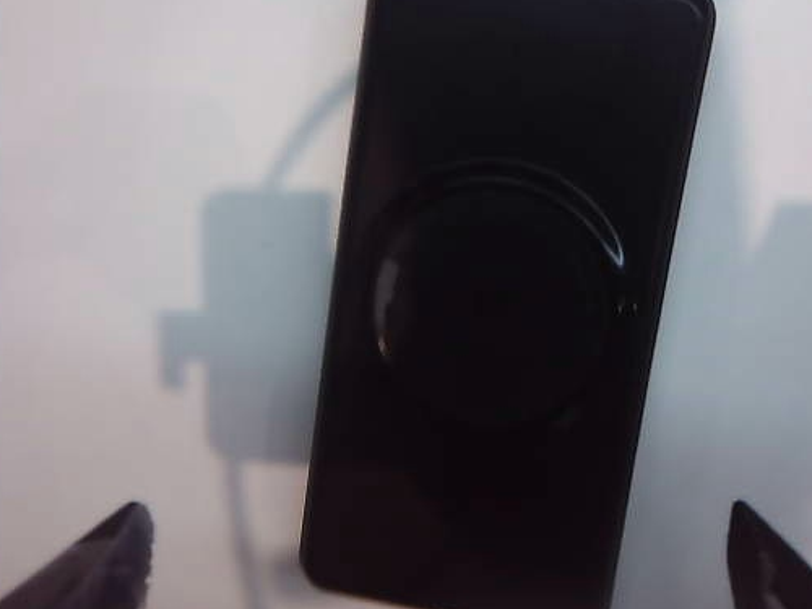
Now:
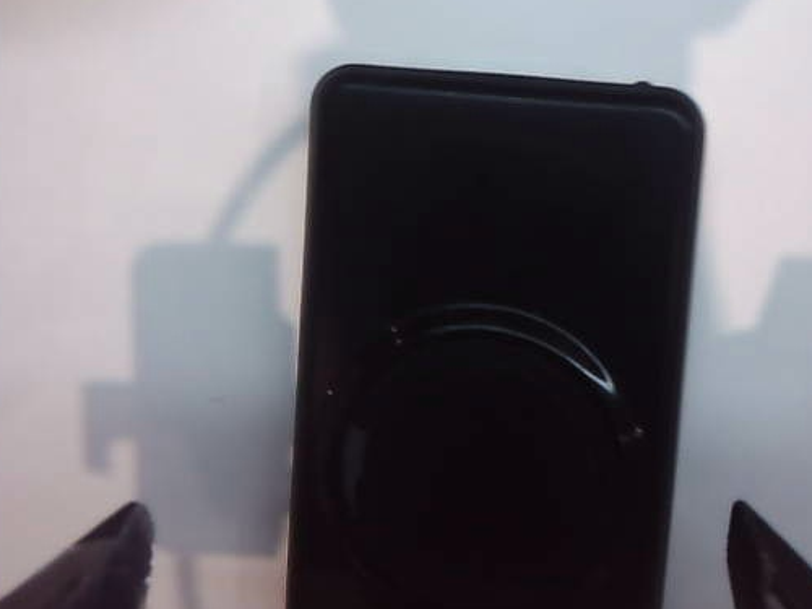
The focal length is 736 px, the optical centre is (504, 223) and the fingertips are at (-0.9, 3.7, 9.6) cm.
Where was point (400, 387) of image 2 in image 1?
[429, 229]
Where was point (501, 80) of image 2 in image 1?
out of view
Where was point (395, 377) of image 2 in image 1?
[425, 221]
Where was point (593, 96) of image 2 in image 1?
out of view
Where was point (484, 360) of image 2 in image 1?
[505, 211]
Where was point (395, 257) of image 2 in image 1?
[433, 115]
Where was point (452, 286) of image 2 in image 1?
[481, 143]
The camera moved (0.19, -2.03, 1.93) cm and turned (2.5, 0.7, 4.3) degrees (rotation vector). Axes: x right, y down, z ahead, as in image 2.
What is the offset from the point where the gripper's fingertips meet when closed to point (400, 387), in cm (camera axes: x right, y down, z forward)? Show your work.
Match in image 1: (429, 229)
Lens distortion: small
Corrected for the turn = (429, 229) rotated by (-2.5, -0.7, -4.3) degrees = (422, 267)
Shift in y = 267 − 387 = -120 px
Pixels from centre = 267 − 223 = 44 px
Depth = (focal length × move down − pixels from centre × move ahead) ÷ shift = (736 × (-2.03) − 44 × 1.93) ÷ (-120) = (-1494.08 − 84.92) ÷ (-120) = -1579 ÷ (-120) = 13.2 cm
Right of the camera = (x − centre x) × depth ÷ focal length = (400 − 504) × 13.2 ÷ 736 = -1.9 cm
Down from the camera = (y − centre y) × depth ÷ focal length = (387 − 223) × 13.2 ÷ 736 = 2.9 cm
From the fingertips = (right, down, depth) − fingertips = (-1.9, 2.9, 13.2) − (-0.9, 3.7, 9.6) = (-1.0, -0.8, 3.6) cm
Between the fingers? no
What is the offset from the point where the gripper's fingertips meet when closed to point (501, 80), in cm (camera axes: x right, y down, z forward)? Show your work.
Match in image 1: out of view, so can't triangulate
Estimated depth ≈ 13.0 cm
Right of the camera = (x − centre x) × depth ÷ focal length = (501 − 504) × 13.0 ÷ 736 = -0.1 cm
Down from the camera = (y − centre y) × depth ÷ focal length = (80 − 223) × 13.0 ÷ 736 = -2.5 cm
From the fingertips = (right, down, depth) − fingertips = (-0.1, -2.5, 13.0) − (-0.9, 3.7, 9.6) = (0.8, -6.2, 3.4) cm
Between the fingers? no
